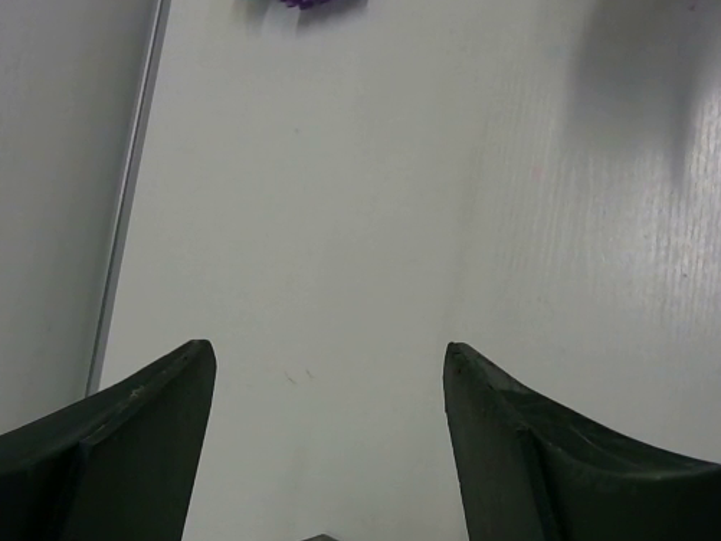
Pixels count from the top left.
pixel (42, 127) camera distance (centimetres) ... 51.1
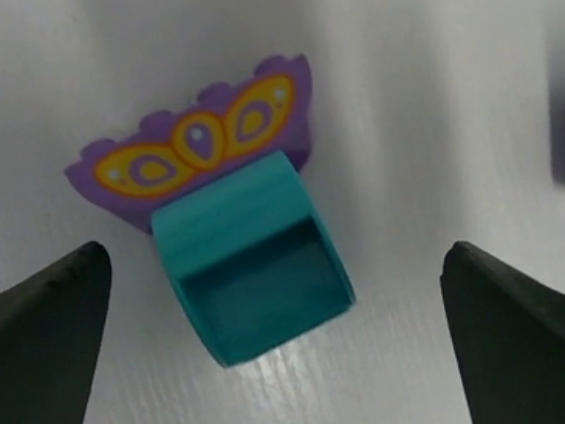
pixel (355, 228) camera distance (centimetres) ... 18.2
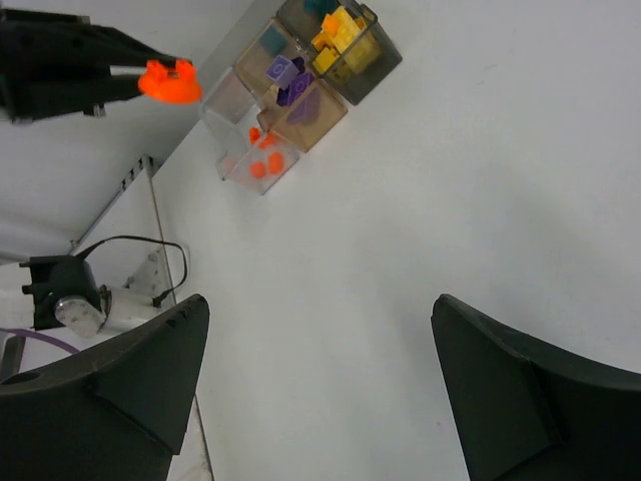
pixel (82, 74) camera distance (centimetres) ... 28.8
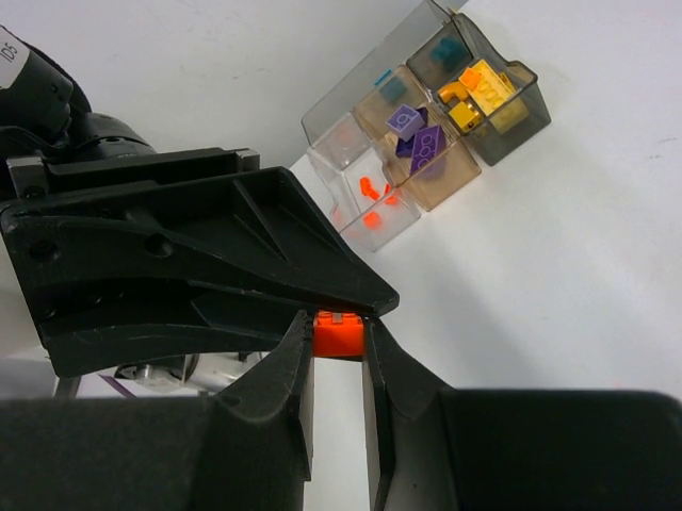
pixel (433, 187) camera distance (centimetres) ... 43.8
